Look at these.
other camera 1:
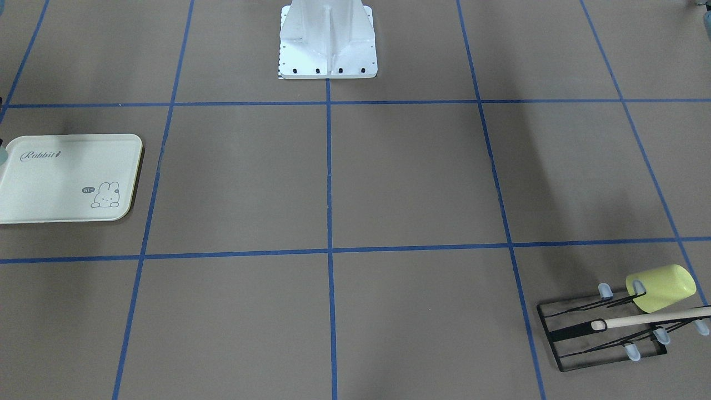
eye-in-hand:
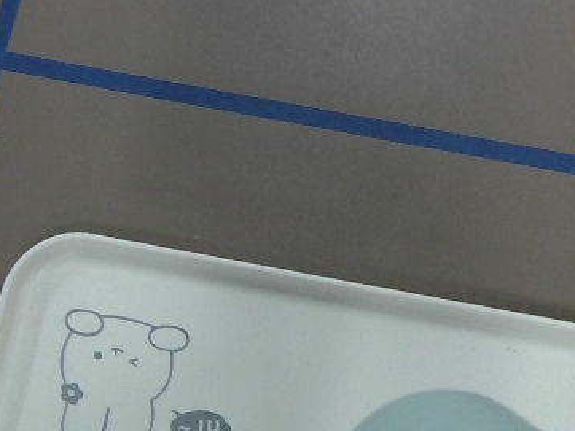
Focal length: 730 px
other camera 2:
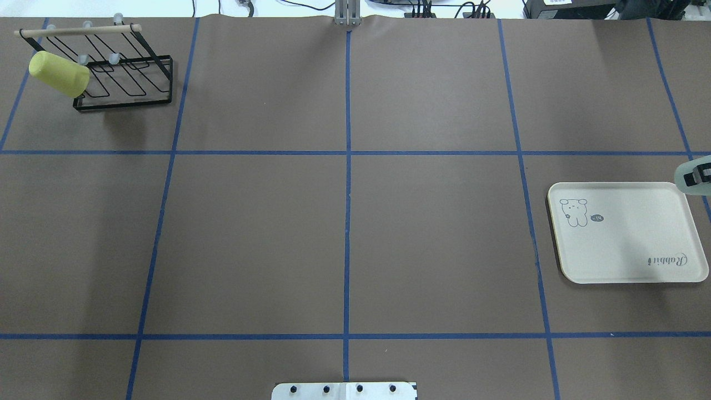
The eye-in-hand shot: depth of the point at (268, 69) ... 384 millimetres
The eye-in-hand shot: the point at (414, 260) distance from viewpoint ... 373 millimetres
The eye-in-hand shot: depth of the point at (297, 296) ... 366 millimetres
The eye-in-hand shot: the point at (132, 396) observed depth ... 359 millimetres
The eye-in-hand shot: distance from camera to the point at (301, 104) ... 382 millimetres
